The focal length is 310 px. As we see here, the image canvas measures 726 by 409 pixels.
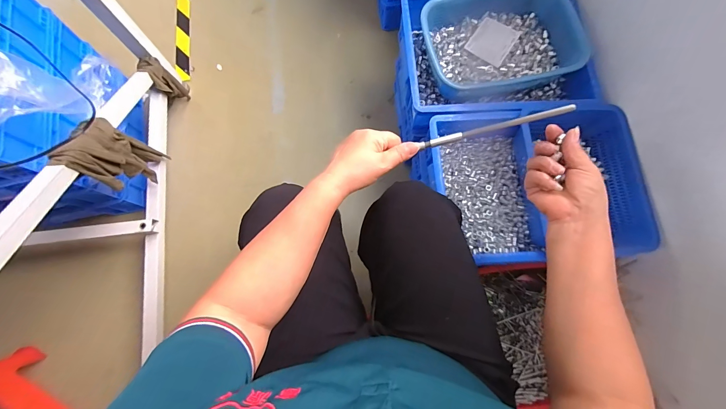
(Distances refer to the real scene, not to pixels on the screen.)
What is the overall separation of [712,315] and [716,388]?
0.423ft

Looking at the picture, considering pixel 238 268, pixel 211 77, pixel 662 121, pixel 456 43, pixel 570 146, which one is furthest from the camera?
pixel 211 77

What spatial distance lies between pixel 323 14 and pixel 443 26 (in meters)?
0.550

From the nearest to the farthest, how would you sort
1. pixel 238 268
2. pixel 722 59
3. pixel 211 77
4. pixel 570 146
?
pixel 238 268 → pixel 570 146 → pixel 722 59 → pixel 211 77

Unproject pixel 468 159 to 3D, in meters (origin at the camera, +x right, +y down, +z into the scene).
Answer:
(0.243, -0.104, 0.723)

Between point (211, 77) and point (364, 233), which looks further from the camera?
point (211, 77)

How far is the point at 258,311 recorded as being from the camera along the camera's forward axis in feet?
1.157

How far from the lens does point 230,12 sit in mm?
1072

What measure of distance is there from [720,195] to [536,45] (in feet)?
1.522

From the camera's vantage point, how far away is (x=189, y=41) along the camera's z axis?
3.417ft

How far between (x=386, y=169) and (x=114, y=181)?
56.5 centimetres

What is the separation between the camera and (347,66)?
107.7cm

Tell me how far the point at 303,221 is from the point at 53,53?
0.748 meters

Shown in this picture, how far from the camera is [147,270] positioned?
0.755 metres

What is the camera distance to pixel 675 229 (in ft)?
1.990

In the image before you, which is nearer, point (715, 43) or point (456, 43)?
point (715, 43)

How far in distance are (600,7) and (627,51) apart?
5.23 inches

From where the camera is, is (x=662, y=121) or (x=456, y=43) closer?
(x=662, y=121)

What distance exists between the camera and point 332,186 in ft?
1.284

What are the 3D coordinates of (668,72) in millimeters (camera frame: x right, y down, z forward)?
(574, -248, 591)

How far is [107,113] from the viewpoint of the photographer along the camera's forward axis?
0.677m

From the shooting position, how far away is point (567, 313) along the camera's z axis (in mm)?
362

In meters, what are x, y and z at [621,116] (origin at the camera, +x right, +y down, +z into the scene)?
(0.537, -0.182, 0.653)
